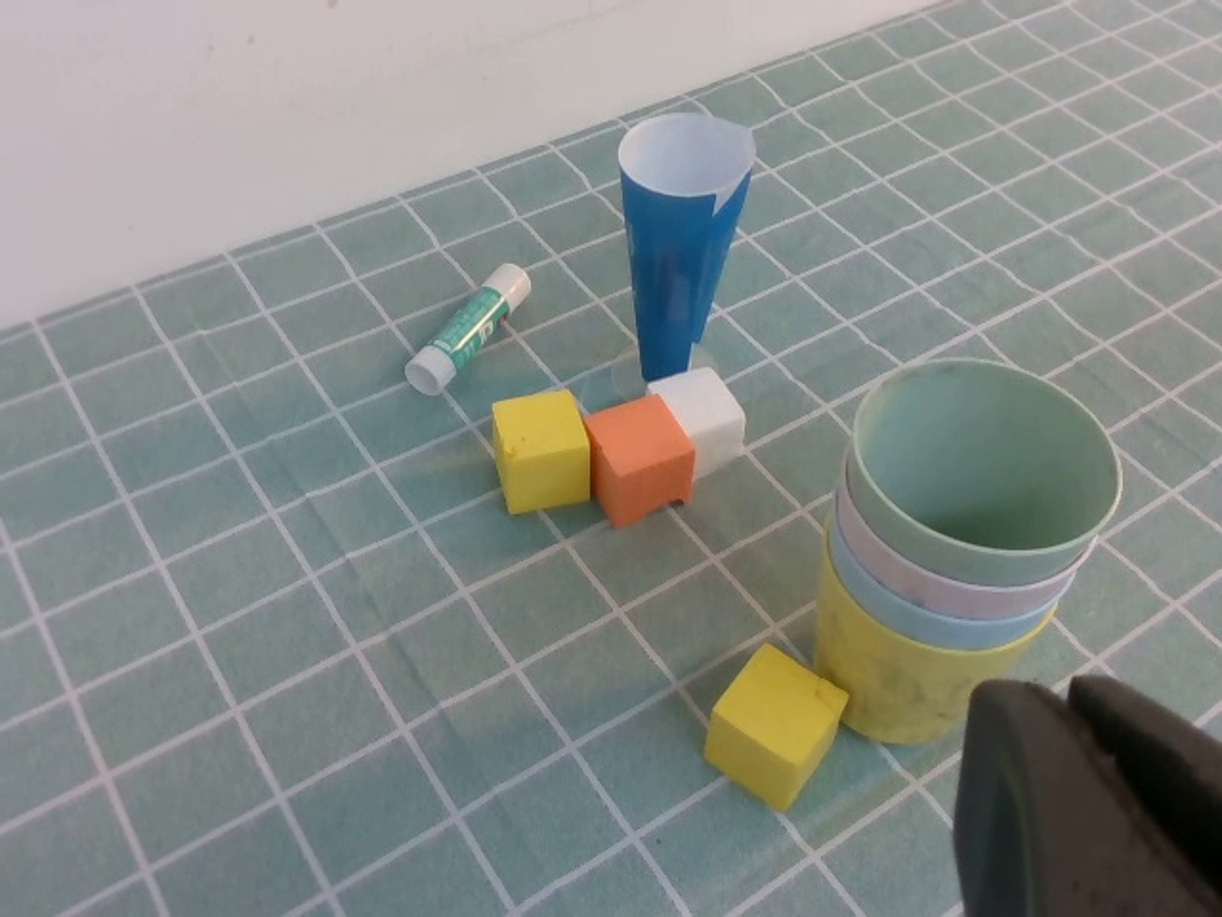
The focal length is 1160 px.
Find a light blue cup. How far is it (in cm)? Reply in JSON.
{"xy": [930, 629], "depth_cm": 35.0}
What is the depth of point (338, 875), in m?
0.390
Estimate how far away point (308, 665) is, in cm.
44.0
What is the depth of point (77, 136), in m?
0.512
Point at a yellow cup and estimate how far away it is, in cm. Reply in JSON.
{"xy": [909, 688], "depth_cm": 37.9}
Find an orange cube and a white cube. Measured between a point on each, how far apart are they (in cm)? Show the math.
Orange cube: at (642, 457), depth ≈ 46.5 cm
White cube: at (711, 415), depth ≈ 49.2 cm
Difference in the image plane ≈ 3.5 cm
Depth difference = 49.2 - 46.5 = 2.7 cm
Distance = √(difference in the image plane² + depth difference²) = √(3.5² + 2.7²) = 4.4 cm
